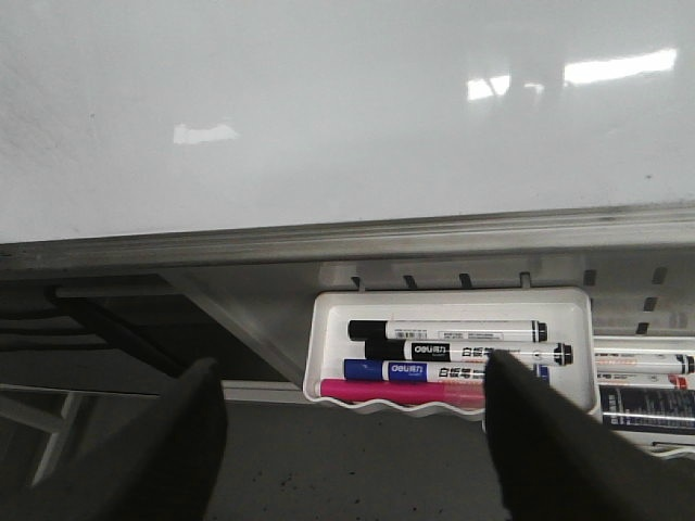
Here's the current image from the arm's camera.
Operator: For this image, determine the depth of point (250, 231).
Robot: 0.287 meters
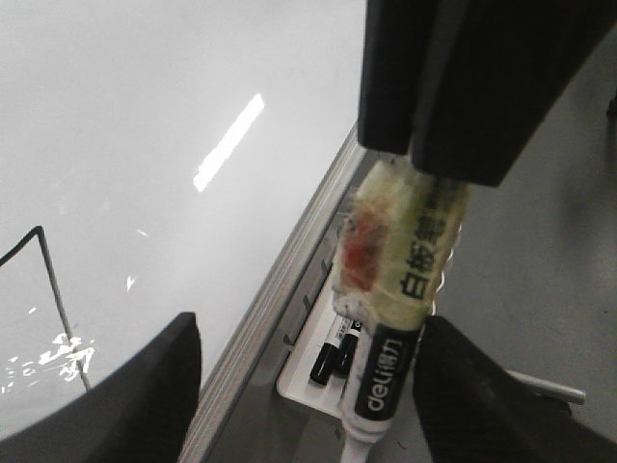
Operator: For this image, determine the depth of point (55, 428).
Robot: 0.085 meters
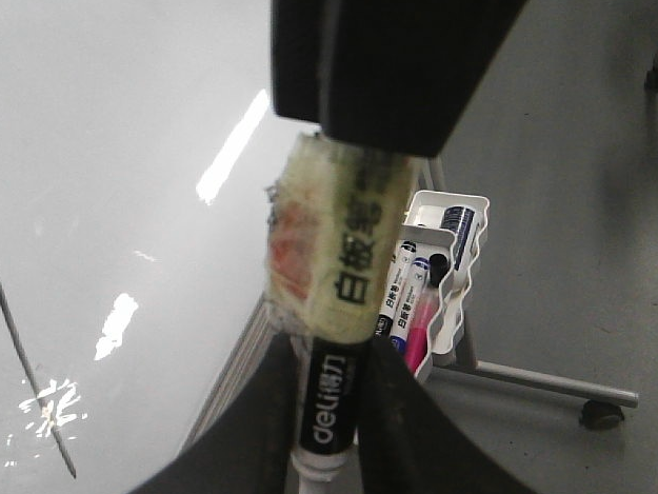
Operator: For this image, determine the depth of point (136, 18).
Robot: 0.284 meters
